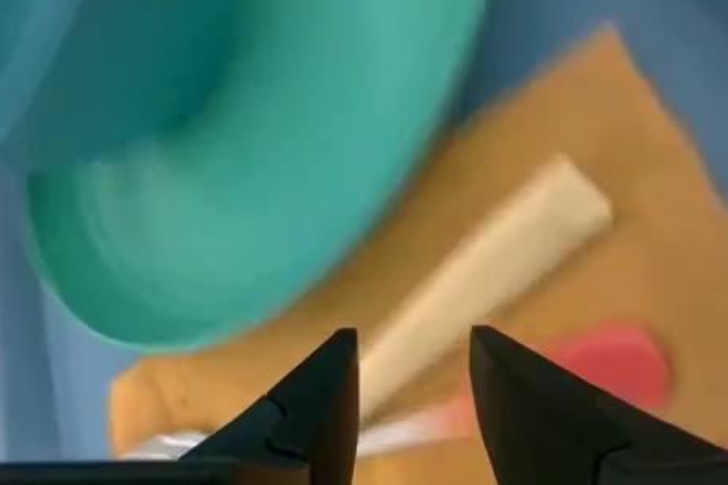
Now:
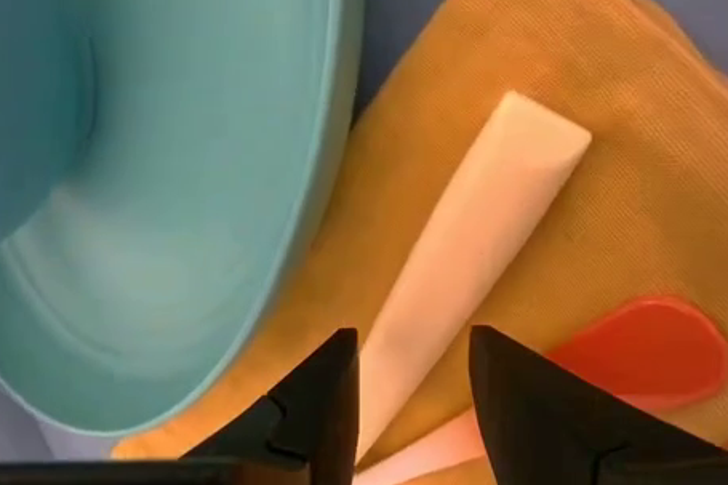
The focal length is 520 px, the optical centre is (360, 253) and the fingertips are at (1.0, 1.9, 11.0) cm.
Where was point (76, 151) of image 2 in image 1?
[178, 117]
